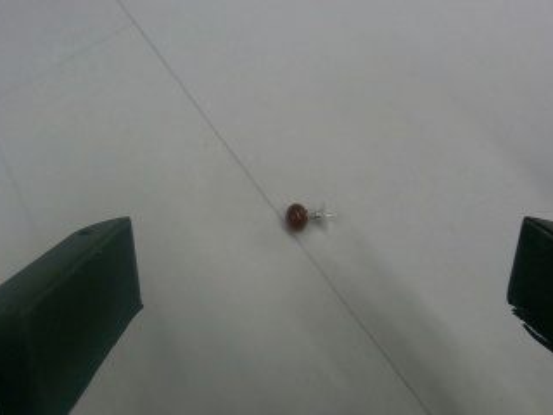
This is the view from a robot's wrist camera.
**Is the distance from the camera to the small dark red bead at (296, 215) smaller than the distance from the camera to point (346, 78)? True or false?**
true

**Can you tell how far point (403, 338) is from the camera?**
13.7 cm

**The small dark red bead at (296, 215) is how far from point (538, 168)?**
10.5 cm

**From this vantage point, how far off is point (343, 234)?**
15.3 cm

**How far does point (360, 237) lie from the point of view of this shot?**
15.2 cm

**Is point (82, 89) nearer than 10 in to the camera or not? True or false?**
true

